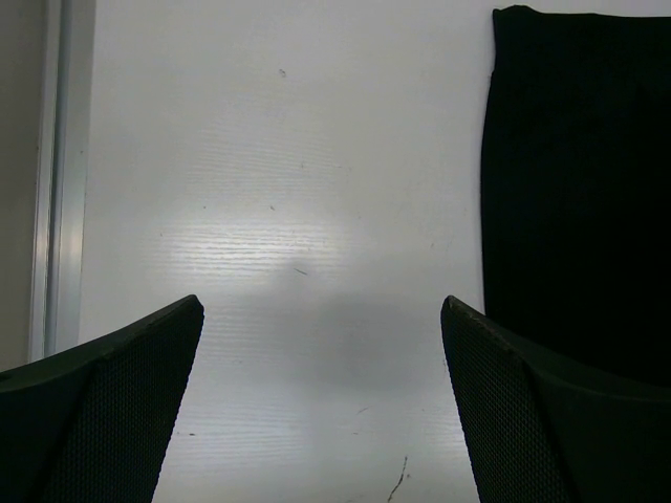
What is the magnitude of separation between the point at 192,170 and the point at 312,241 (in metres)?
0.115

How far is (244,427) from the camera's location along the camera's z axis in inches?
13.12

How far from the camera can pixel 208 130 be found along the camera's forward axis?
0.340m

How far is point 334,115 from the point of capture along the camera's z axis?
0.351 m

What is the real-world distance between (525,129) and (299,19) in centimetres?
22.1

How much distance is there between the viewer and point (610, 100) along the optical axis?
373 millimetres

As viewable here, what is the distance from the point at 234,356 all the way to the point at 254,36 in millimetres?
269

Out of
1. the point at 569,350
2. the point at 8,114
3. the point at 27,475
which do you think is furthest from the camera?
the point at 569,350

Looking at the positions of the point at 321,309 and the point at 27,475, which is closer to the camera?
the point at 27,475

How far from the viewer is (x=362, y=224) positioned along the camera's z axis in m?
0.350

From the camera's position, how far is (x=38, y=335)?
0.321 metres

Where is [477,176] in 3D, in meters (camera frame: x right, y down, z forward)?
(0.125, -0.070, 0.362)

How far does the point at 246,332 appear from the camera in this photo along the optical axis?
337 mm

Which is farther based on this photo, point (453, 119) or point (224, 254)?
point (453, 119)

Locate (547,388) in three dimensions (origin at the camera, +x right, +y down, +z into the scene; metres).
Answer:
(0.038, 0.024, 0.073)

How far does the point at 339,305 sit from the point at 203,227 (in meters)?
0.128

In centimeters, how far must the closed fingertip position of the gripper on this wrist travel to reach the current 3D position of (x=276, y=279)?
19.6

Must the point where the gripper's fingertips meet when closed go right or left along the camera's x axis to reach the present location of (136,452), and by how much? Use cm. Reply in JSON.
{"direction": "left", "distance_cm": 4.3}

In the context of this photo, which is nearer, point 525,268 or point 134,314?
point 134,314

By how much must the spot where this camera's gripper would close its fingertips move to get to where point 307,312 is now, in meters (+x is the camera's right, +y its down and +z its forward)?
(-0.017, 0.031, 0.193)

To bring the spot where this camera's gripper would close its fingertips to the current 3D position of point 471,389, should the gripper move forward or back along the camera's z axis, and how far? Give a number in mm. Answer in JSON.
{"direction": "back", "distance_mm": 36}

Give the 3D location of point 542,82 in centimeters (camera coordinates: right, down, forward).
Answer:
(18.7, -15.7, 36.9)

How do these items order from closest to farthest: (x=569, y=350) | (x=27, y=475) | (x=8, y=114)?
1. (x=27, y=475)
2. (x=8, y=114)
3. (x=569, y=350)

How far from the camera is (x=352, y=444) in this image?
13.46 inches

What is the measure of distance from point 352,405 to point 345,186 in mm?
184

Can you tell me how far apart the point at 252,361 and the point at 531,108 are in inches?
12.93

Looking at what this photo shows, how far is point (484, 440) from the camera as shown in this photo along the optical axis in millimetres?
103
